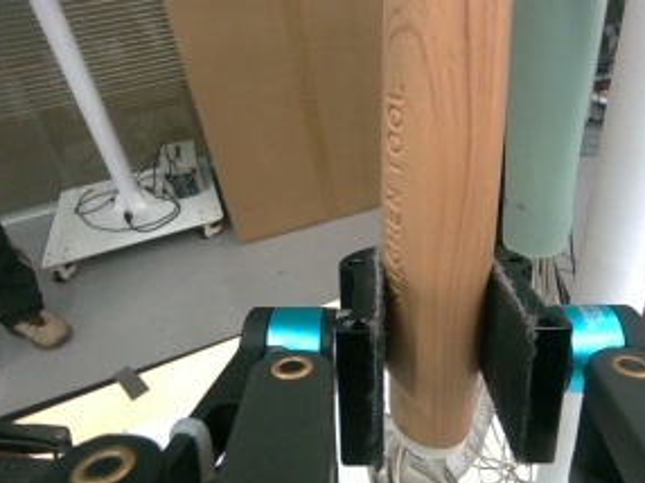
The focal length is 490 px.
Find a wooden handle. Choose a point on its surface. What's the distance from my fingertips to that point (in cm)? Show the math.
Where the fingertips would meet: at (420, 298), depth ≈ 11.2 cm
Wooden handle: at (445, 34), depth ≈ 7.6 cm
Ahead = object depth - fingertip depth = 7.6 - 11.2 = -3.6 cm
Right of the fingertips ≈ 0.1 cm
Down from the fingertips ≈ -4.3 cm
Straight-line distance = sqrt(ahead^2 + right^2 + down^2) = sqrt((-3.6)^2 + 0.1^2 + (-4.3)^2) = 5.6 cm
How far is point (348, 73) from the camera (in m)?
1.688
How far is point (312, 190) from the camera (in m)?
1.881
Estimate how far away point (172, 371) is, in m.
0.565
